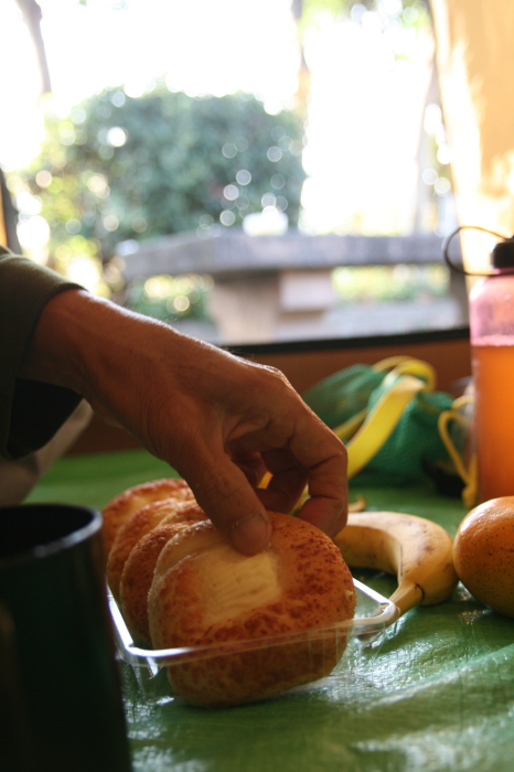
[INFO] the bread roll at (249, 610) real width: 84 mm
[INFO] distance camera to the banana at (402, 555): 512 mm
